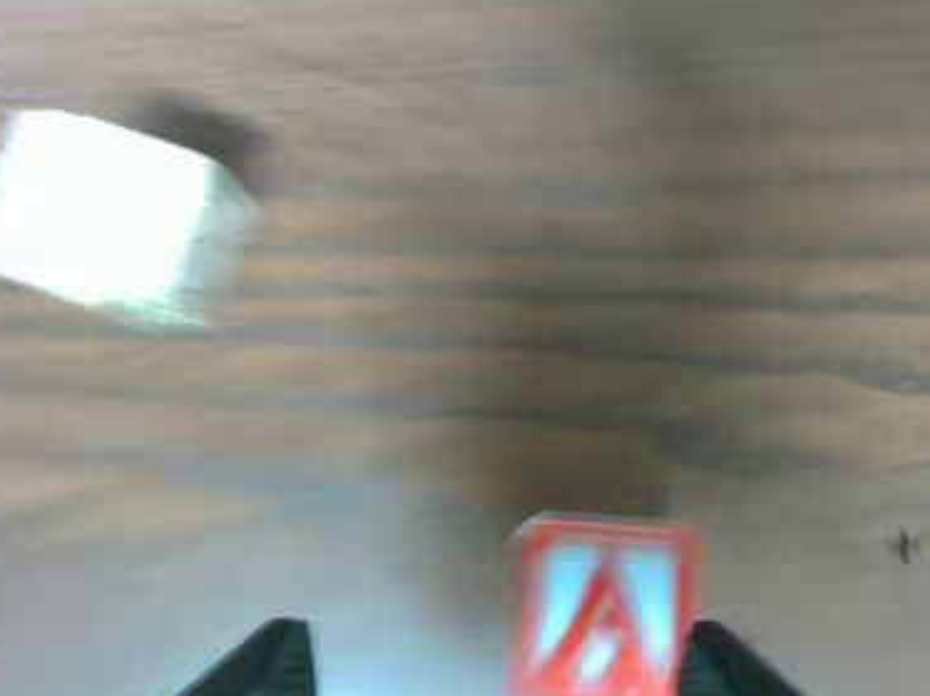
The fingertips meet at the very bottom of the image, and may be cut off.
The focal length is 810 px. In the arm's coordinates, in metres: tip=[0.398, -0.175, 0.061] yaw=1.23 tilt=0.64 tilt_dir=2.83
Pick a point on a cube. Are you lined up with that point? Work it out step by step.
Cube: pixel (603, 617)
Going straight down, the gripper lands at: (490, 602)
Offset right in the picture ≈ 0.019 m
Offset up in the picture ≈ 0.000 m
Picture right, in the arm's axes = (cos(yaw), sin(yaw)) = (cos(1.23), sin(1.23)) = (0.334, 0.942)
Picture up, in the arm's axes = (-sin(yaw), cos(yaw)) = (-0.942, 0.334)
Move = offset right × picture right + offset up × picture up = 0.019 × (0.334, 0.942) + 0.000 × (-0.942, 0.334) = (0.006, 0.018) m
Target = tip + move = (0.398, -0.175) + (0.006, 0.018) = (0.404, -0.157) m
Length of the move = √(0.006² + 0.018²) = 0.019 m
Lined up (within 0.02 m)? 0.019 < 0.02, so yes
